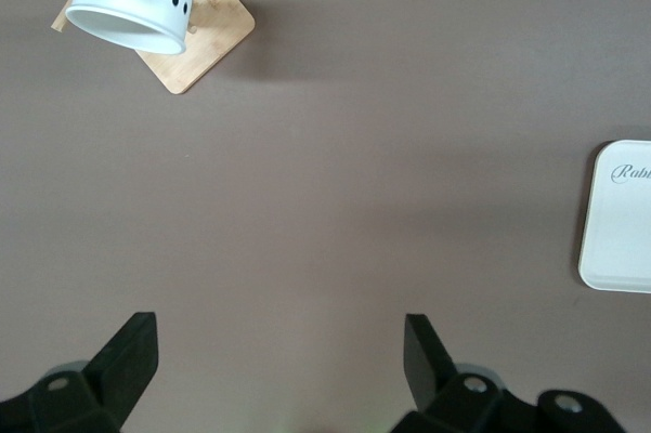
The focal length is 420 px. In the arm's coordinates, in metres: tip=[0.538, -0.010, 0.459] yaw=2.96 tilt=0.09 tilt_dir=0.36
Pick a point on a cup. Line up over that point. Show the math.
Cup: pixel (142, 15)
Going straight down, the gripper lands at: (324, 177)
Error right in the image ≈ -0.126 m
Error up in the image ≈ 0.166 m
Image right, in the arm's axes = (cos(yaw), sin(yaw)) = (cos(2.96), sin(2.96)) = (-0.984, 0.181)
Image up, in the arm's axes = (-sin(yaw), cos(yaw)) = (-0.181, -0.984)
Move = error right × image right + error up × image up = -0.126 × (-0.984, 0.181) + 0.166 × (-0.181, -0.984) = (0.094, -0.186) m
Goal = tip + move = (0.538, -0.010) + (0.094, -0.186) = (0.632, -0.196) m
Length of the move = √(0.094² + (-0.186)²) = 0.208 m
Lined up before moving (within 0.02 m)? 0.208 ≥ 0.02, so no
